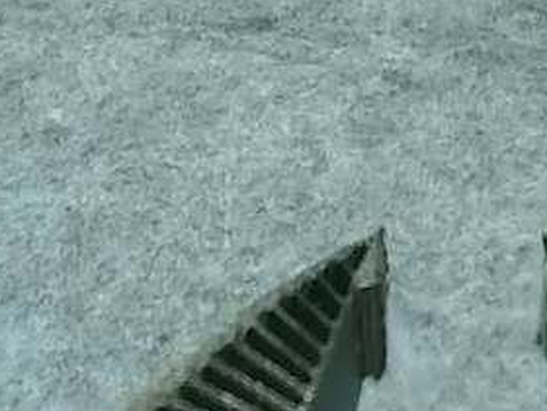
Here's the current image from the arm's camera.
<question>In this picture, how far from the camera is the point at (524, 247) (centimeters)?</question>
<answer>18.0 centimeters, roughly.</answer>
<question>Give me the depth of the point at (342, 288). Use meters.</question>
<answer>The camera is 0.125 meters from the point at (342, 288).</answer>
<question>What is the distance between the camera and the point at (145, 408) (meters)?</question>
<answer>That's 0.098 meters.</answer>
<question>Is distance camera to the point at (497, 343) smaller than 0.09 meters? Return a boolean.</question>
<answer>false</answer>
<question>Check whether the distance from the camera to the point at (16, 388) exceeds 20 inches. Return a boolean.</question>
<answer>false</answer>
